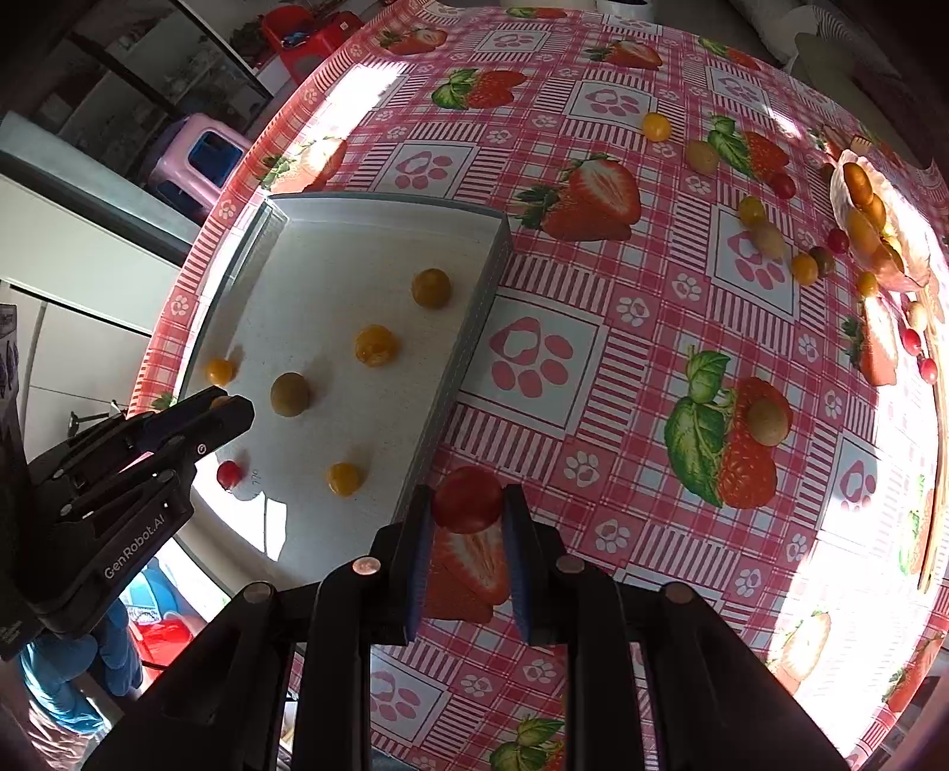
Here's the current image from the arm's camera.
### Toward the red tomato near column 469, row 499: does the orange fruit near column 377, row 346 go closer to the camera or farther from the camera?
closer

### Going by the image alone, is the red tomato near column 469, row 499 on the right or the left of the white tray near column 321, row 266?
right

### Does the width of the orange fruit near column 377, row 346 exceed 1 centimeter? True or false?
True

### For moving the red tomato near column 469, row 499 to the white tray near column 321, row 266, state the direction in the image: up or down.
up

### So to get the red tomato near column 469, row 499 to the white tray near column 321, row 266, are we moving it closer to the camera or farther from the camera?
farther

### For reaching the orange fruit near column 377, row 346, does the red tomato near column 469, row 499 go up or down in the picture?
up

